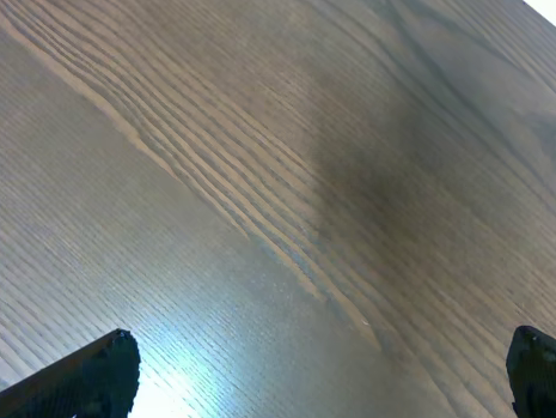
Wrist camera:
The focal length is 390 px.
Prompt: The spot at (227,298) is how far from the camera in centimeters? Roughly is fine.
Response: 31 cm.

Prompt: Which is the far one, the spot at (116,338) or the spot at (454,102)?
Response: The spot at (454,102).

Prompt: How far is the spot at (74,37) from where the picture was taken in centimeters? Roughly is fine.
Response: 35 cm.

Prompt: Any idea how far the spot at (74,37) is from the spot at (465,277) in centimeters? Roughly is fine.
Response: 39 cm.

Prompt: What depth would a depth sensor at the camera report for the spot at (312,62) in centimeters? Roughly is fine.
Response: 35 cm.

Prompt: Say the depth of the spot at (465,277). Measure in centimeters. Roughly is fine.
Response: 31 cm.

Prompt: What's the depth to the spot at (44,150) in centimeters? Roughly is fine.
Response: 33 cm.

